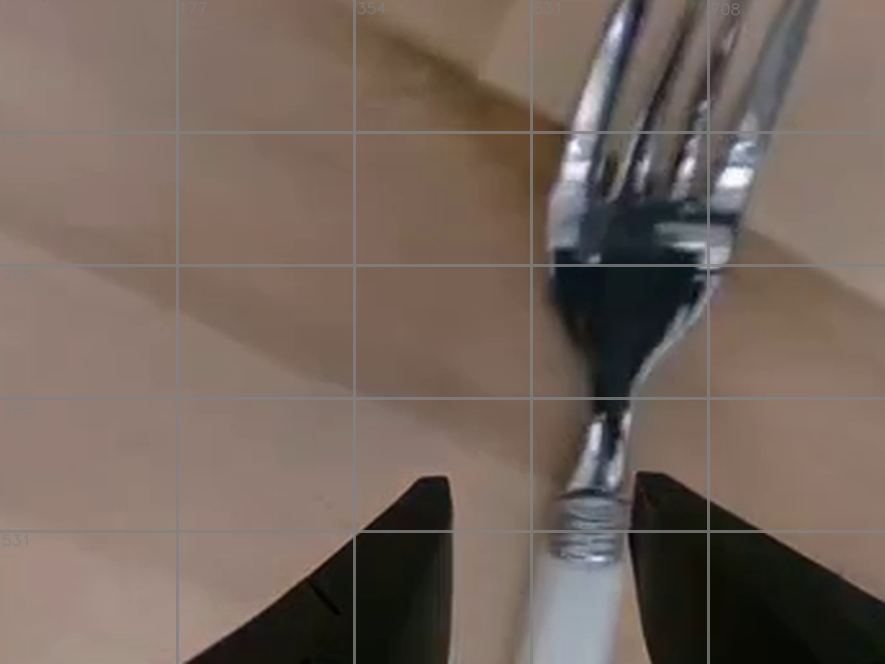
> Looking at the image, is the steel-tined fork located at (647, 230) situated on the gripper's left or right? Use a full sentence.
The steel-tined fork located at (647, 230) is positioned to the gripper's right.
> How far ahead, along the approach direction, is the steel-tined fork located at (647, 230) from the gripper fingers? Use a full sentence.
The steel-tined fork located at (647, 230) lies ahead of the gripper tips, along the gripper axis, by 0.7 cm.
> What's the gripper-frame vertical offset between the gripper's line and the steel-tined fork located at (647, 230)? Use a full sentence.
In gripper coordinates, the vertical delta from the gripper's pointing axis to the steel-tined fork located at (647, 230) is 3.5 cm up.
